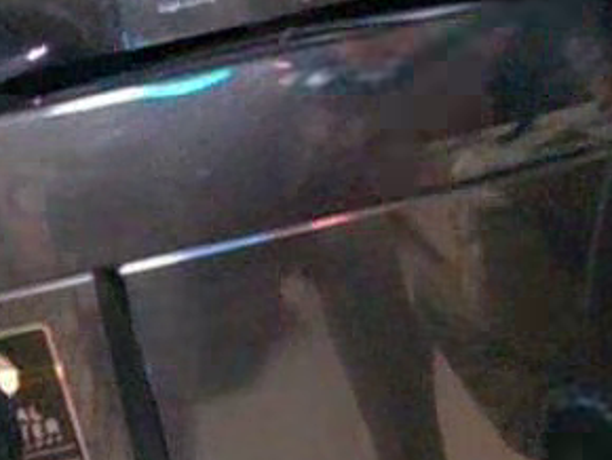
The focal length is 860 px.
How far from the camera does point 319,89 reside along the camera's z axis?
0.258m

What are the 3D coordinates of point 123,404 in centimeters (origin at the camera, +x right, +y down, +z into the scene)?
(-5.9, 5.6, 26.9)

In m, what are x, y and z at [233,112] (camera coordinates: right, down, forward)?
(-0.021, -0.033, 0.253)

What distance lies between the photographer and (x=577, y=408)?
9.5 cm

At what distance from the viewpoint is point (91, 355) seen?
260mm

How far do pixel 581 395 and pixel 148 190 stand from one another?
0.176 m

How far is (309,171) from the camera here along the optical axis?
263 millimetres

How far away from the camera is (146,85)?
247 mm

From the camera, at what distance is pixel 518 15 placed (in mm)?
269

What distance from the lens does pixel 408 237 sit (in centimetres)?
28.0

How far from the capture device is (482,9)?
26.5 centimetres

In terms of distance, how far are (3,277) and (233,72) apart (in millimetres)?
89

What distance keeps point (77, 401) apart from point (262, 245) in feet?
0.252

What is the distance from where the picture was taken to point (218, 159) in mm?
255

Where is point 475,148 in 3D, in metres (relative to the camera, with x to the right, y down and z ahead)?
(0.052, -0.024, 0.277)
